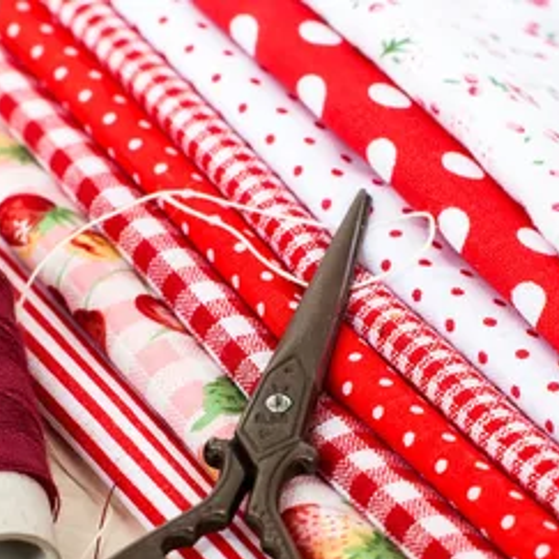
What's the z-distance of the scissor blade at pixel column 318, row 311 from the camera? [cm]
41.3 centimetres
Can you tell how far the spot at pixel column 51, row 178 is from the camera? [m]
0.469 metres
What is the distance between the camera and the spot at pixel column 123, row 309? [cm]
43.6 centimetres
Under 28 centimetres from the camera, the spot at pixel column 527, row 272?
nope
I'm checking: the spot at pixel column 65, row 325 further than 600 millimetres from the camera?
nope
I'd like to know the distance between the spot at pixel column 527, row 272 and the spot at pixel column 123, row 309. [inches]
2.7 inches
